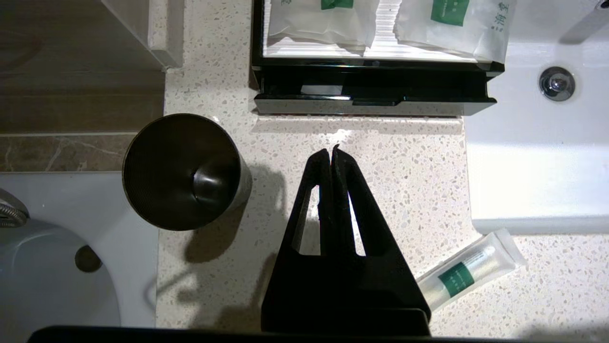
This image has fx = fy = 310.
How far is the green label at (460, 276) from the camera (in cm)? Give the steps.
Actual span: about 2.8 cm
Endpoints: (445, 286), (469, 271)
Apparent span = sqrt((469 - 445)^2 + (286 - 271)^2) = 28 px
Depth = focal length * actual span / apparent span = 310 * 2.8 / 28 = 31.0 cm
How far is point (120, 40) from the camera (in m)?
0.28
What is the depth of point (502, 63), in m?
0.26
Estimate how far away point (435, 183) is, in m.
0.32
